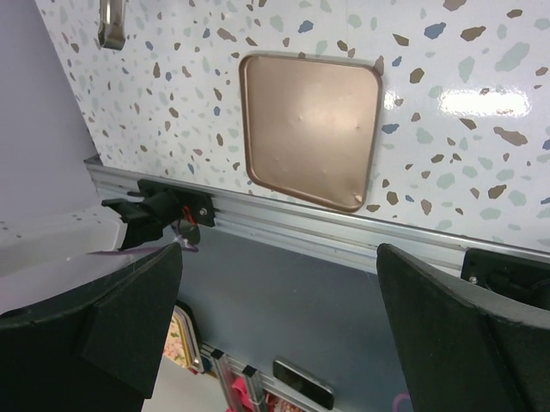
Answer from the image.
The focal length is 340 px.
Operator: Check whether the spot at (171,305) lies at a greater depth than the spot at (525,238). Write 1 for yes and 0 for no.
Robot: 0
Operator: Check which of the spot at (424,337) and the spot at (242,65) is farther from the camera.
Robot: the spot at (242,65)
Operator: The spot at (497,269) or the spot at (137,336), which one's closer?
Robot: the spot at (137,336)
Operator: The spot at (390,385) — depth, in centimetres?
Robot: 59.5 centimetres
